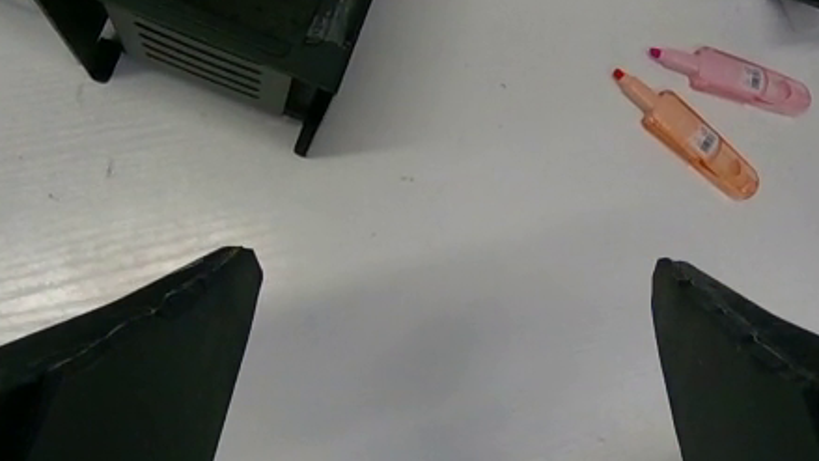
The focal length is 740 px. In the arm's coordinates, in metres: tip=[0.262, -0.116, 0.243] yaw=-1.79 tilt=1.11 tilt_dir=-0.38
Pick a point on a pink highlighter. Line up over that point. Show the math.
Pink highlighter: at (717, 73)
Going straight down, the gripper lands at: (322, 307)
Offset right in the image ≈ 0.226 m
Offset up in the image ≈ 0.145 m
Image right, in the arm's axes = (cos(yaw), sin(yaw)) = (cos(-1.79), sin(-1.79)) = (-0.217, -0.976)
Image up, in the arm's axes = (-sin(yaw), cos(yaw)) = (0.976, -0.217)
Move = offset right × image right + offset up × image up = 0.226 × (-0.217, -0.976) + 0.145 × (0.976, -0.217) = (0.092, -0.252) m
Target = tip + move = (0.262, -0.116) + (0.092, -0.252) = (0.354, -0.368) m
Distance to move = √(0.092² + (-0.252)²) = 0.268 m
Lined up to begin with (within 0.02 m)? 0.268 ≥ 0.02, so no
